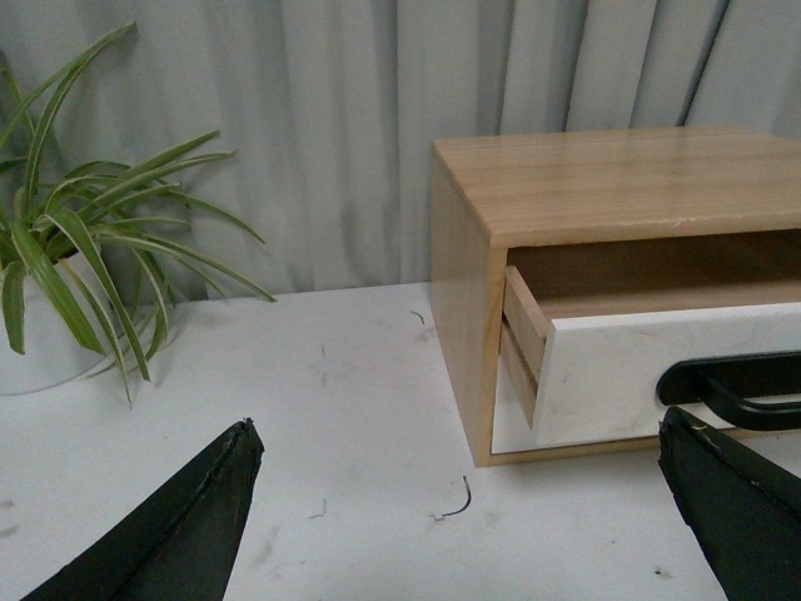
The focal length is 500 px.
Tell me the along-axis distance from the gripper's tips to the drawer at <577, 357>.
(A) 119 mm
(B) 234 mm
A
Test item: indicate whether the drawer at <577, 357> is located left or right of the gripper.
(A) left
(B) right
B
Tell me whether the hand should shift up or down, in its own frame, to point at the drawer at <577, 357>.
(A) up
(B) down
B
